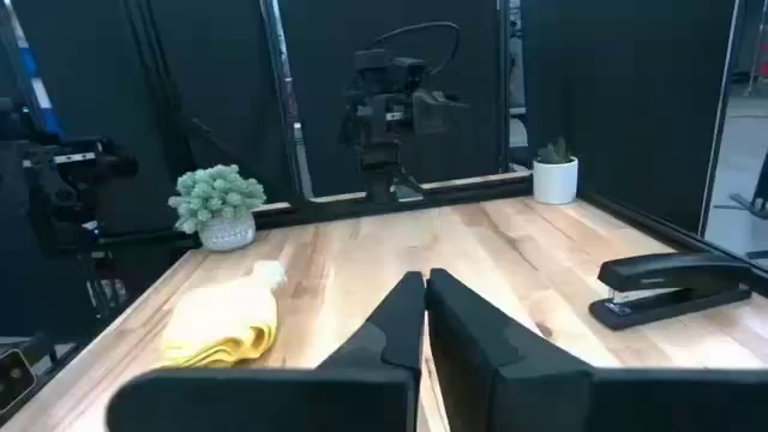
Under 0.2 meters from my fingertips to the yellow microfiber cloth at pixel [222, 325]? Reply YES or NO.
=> NO.
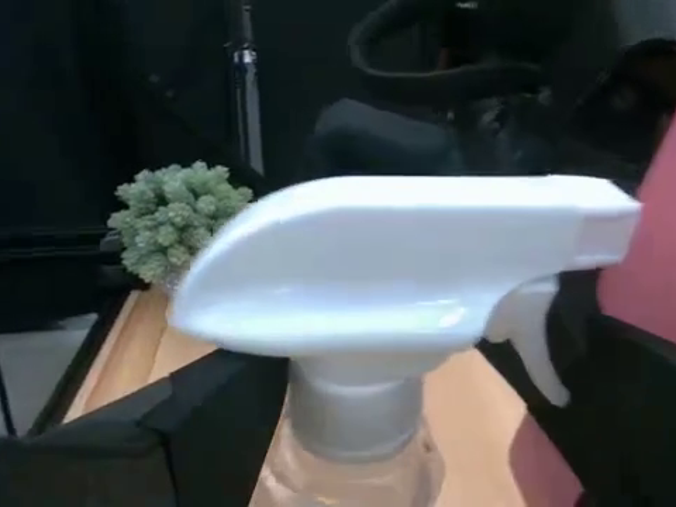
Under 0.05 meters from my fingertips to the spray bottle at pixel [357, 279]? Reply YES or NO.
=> YES.
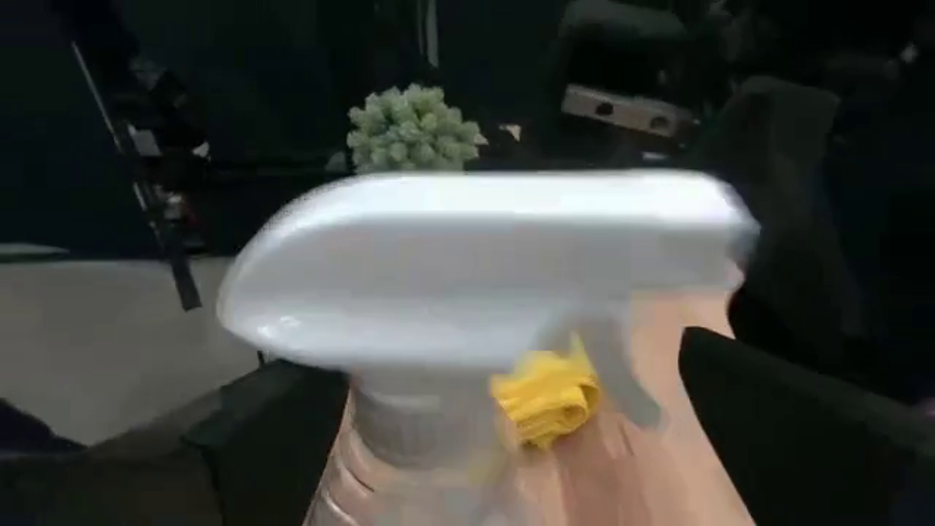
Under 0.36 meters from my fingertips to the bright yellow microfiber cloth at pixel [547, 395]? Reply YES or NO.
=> YES.
